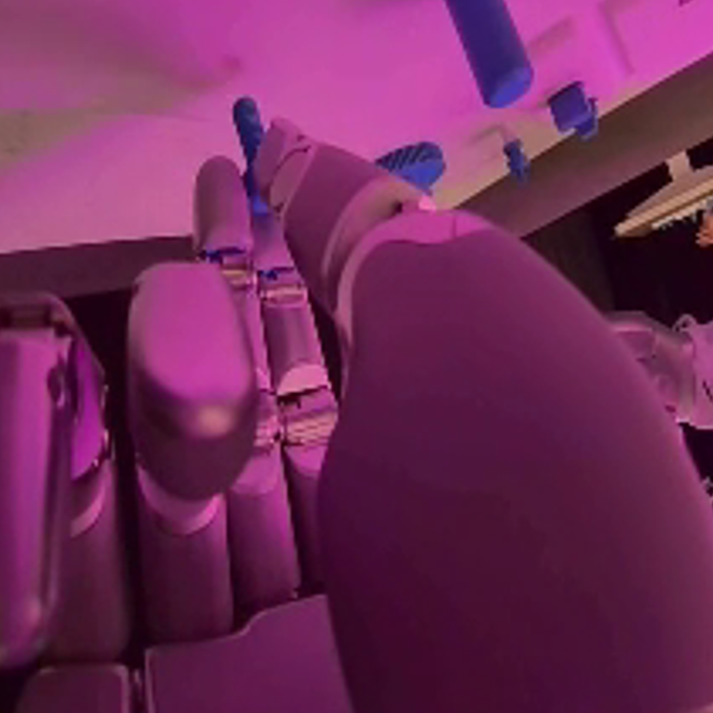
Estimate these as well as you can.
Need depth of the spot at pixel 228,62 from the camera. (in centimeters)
~12.6cm
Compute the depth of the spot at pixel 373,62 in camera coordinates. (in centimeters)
~15.6cm
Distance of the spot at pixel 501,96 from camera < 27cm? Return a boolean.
true
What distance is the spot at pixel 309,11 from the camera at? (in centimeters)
~11.8cm
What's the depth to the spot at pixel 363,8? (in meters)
~0.125m
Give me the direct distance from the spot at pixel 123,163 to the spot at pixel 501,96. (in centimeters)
~13.7cm
